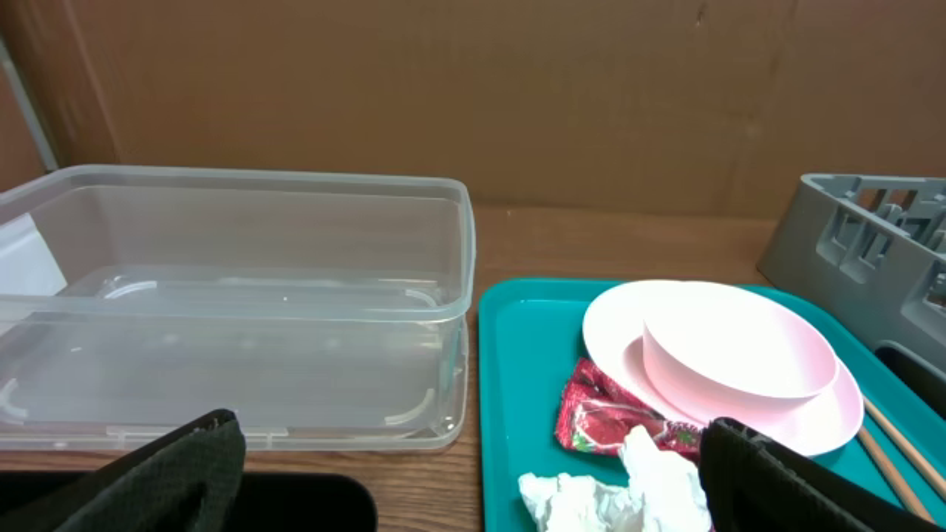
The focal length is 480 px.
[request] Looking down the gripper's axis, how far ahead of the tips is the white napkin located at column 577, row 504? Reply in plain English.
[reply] For the fingertips to be even with the white napkin located at column 577, row 504, the arm must advance 8.7 cm.
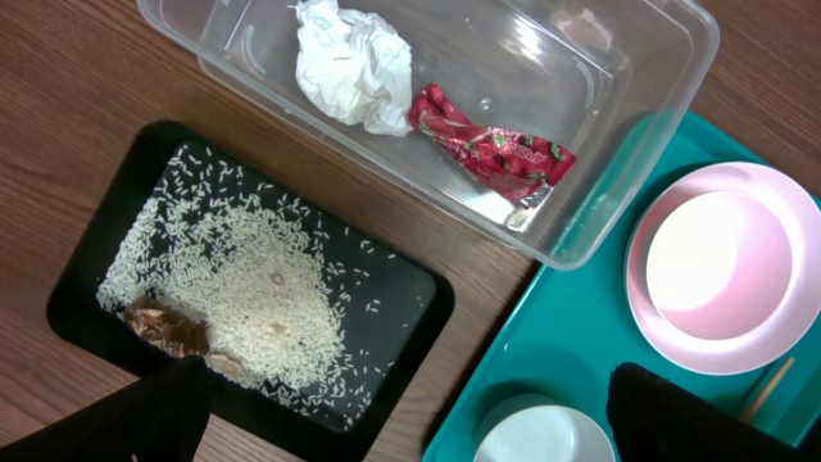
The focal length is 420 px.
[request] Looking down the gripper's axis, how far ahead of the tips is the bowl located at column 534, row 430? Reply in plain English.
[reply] For the fingertips to be even with the bowl located at column 534, row 430, the arm must advance 18.7 cm.
